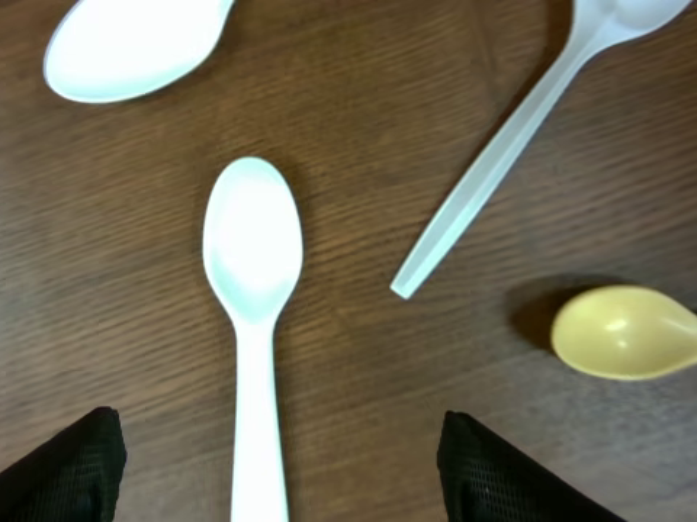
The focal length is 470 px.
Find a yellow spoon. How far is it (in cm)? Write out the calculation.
Position in the image: (628, 335)
Endpoints: (650, 290), (650, 377)
Size in the image = 377 − 290 = 87 px
True size ≈ 3.0 cm
Depth = focal length × true size / size in the image = 470 × 3.0 / 87 = 16.2 cm
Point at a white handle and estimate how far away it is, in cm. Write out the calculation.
Position in the image: (474, 190)
Endpoints: (398, 292), (581, 45)
Size in the image = √((581 − 398)² + (292 − 45)²) = 307 px
True size ≈ 10.3 cm
Depth = focal length × true size / size in the image = 470 × 10.3 / 307 = 15.8 cm
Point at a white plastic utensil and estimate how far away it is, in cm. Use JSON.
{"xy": [606, 34], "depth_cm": 15.4}
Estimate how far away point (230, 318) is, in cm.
16.7
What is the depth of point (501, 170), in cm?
16.2
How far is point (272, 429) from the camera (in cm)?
16.4
